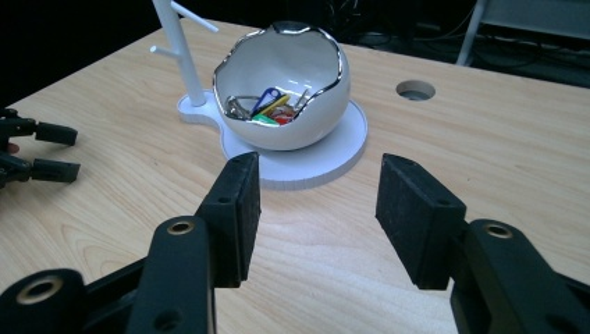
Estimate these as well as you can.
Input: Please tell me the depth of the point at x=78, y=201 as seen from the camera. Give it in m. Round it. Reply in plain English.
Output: The point at x=78, y=201 lies at roughly 0.33 metres from the camera.
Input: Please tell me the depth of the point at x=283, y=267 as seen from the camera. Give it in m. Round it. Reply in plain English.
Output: The point at x=283, y=267 lies at roughly 0.25 metres from the camera.
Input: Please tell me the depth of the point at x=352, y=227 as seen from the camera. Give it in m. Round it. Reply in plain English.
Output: The point at x=352, y=227 lies at roughly 0.27 metres from the camera.
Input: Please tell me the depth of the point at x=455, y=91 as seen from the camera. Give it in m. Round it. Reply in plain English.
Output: The point at x=455, y=91 lies at roughly 0.39 metres from the camera.
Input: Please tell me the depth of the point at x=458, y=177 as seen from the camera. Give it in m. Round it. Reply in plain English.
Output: The point at x=458, y=177 lies at roughly 0.29 metres from the camera.
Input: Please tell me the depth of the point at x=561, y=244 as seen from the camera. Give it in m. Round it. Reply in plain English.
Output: The point at x=561, y=244 lies at roughly 0.24 metres from the camera.
